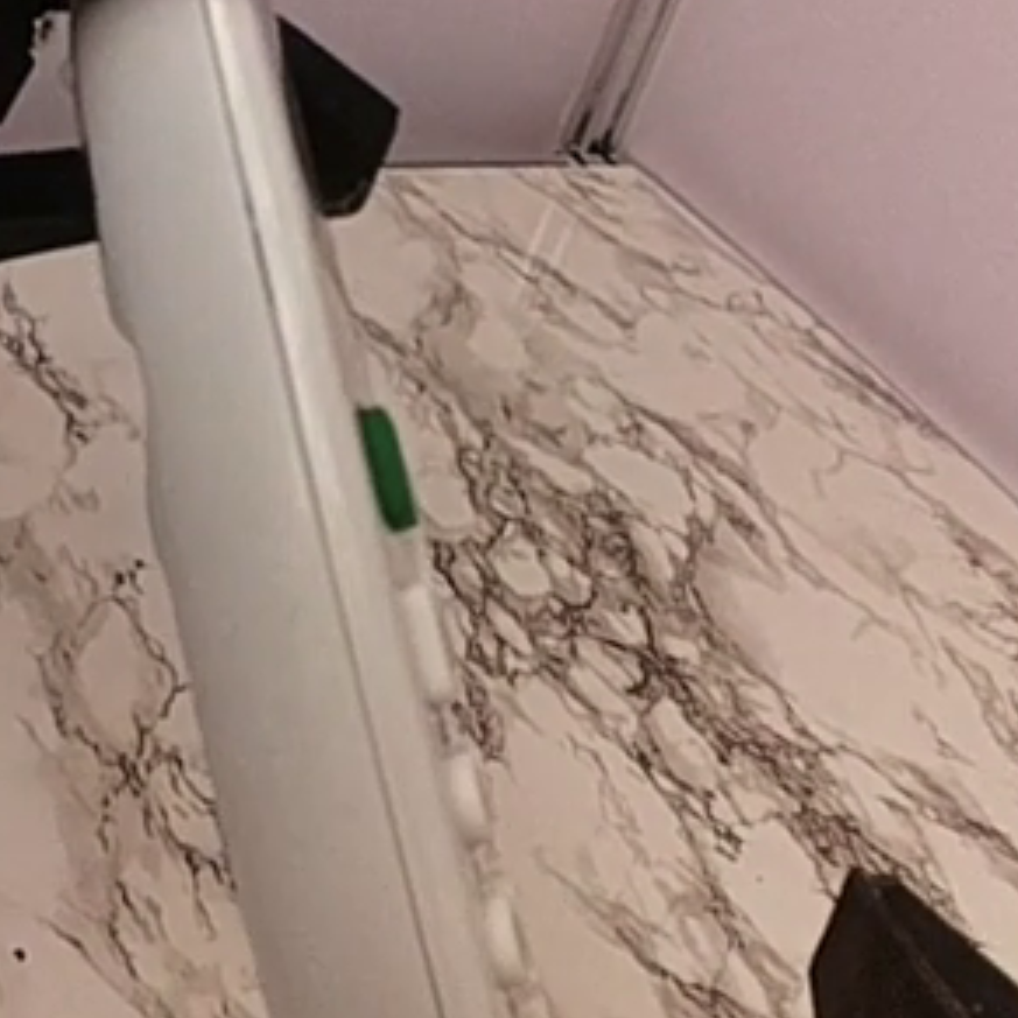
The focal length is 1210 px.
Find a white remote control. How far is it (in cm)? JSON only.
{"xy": [393, 970], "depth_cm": 7.6}
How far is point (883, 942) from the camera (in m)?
0.086
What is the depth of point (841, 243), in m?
0.736
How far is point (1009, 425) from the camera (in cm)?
64.9
